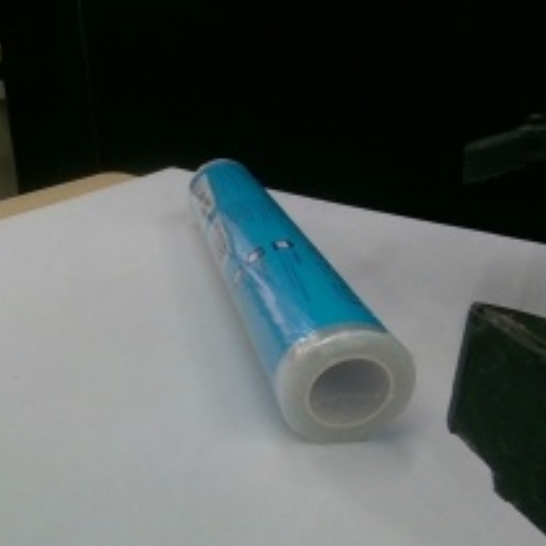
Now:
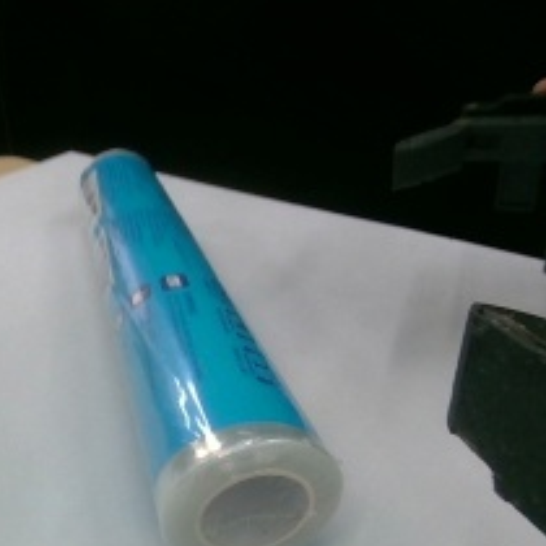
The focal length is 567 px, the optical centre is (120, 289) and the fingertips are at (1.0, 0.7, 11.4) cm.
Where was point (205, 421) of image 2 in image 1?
[310, 322]
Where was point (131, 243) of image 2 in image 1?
[243, 221]
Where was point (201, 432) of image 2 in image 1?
[307, 331]
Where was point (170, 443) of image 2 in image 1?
[282, 346]
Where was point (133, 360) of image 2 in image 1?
[250, 298]
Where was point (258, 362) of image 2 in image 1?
[351, 294]
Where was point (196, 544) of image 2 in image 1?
[305, 414]
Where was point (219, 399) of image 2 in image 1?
[320, 310]
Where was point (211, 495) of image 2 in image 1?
[316, 374]
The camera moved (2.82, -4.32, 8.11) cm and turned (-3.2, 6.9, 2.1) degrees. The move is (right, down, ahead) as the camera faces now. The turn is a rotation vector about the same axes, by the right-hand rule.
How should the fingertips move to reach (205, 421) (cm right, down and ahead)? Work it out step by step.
In image 1: (310, 322)
Lens distortion: small
With the camera's turn undone = (310, 322) rotated by (3.2, -6.9, -2.1) degrees = (237, 284)
Parallax in y = 284 - 421 = -137 px
Pixels from centre = 284 - 289 = -5 px
Depth = (focal length * move down - pixels from centre * move ahead) / parallax = (567 * (-4.32) - (-5) * 8.11) / (-137) = (-2449.44 - (-40.55)) / (-137) = -2408.89 / (-137) = 17.6 cm
Right of the camera = (x - centre x) * depth / focal length = (205 - 120) * 17.6 / 567 = 2.6 cm
Down from the camera = (y - centre y) * depth / focal length = (421 - 289) * 17.6 / 567 = 4.1 cm
From the fingertips = (right, down, depth) - fingertips = (2.6, 4.1, 17.6) - (1.0, 0.7, 11.4) = (1.6, 3.4, 6.2) cm
If I closed now, would that point be between the fingertips? no
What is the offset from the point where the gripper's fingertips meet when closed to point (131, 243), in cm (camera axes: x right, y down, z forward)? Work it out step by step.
In image 1: (243, 221)
Lens distortion: small
With the camera's turn undone = (243, 221) rotated by (3.2, -6.9, -2.1) degrees = (171, 187)
Parallax in y = 187 - 243 = -56 px
Pixels from centre = 187 - 289 = -102 px
Depth = (focal length * move down - pixels from centre * move ahead) / parallax = (567 * (-4.32) - (-102) * 8.11) / (-56) = (-2449.44 - (-827.22)) / (-56) = -1622.22 / (-56) = 29.0 cm
Right of the camera = (x - centre x) * depth / focal length = (131 - 120) * 29.0 / 567 = 0.6 cm
Down from the camera = (y - centre y) * depth / focal length = (243 - 289) * 29.0 / 567 = -2.4 cm
From the fingertips = (right, down, depth) - fingertips = (0.6, -2.4, 29.0) - (1.0, 0.7, 11.4) = (-0.4, -3.1, 17.6) cm
If I closed now, would that point be between the fingertips? no
